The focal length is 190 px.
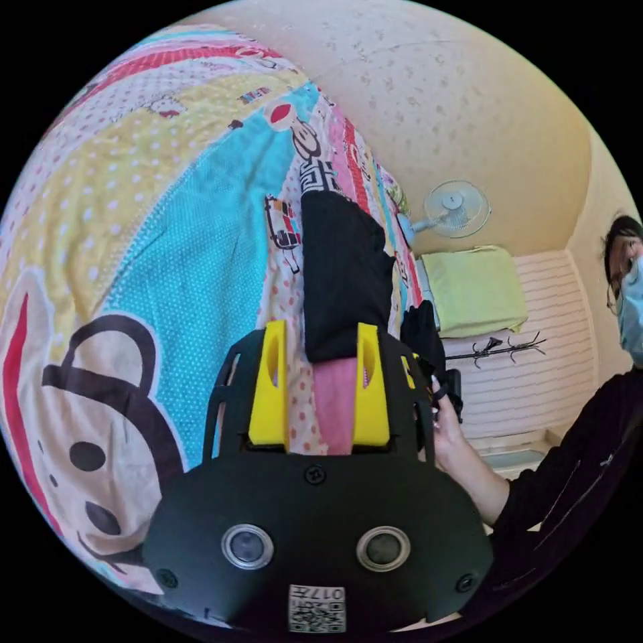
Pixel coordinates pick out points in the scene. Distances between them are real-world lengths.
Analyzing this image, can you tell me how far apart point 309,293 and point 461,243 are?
249.8cm

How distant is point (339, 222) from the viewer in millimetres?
228

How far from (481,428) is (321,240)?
9.529 ft

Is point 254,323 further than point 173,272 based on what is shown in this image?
Yes

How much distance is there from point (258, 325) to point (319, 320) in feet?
0.216

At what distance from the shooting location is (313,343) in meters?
0.196

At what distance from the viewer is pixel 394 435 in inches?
2.48

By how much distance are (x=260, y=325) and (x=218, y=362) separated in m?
0.048

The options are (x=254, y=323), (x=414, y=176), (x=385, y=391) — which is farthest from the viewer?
(x=414, y=176)

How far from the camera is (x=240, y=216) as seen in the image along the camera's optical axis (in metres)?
0.157

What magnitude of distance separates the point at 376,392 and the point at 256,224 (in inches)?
7.65

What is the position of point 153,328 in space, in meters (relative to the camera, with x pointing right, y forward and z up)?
(-0.105, 0.089, 0.000)

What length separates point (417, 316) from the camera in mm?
664

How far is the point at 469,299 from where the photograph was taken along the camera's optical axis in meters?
1.761

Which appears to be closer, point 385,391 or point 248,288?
point 385,391

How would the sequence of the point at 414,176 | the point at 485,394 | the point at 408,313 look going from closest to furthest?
the point at 408,313, the point at 414,176, the point at 485,394

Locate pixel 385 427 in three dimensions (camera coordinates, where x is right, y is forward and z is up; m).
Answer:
(0.024, 0.066, -0.038)

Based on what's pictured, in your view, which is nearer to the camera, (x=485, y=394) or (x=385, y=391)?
(x=385, y=391)

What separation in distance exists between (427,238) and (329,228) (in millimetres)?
2166

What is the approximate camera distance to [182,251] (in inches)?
4.30

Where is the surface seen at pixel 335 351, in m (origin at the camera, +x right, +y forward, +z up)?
(0.013, 0.204, -0.024)

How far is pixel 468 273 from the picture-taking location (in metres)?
1.800

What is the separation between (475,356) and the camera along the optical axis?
175.4 centimetres
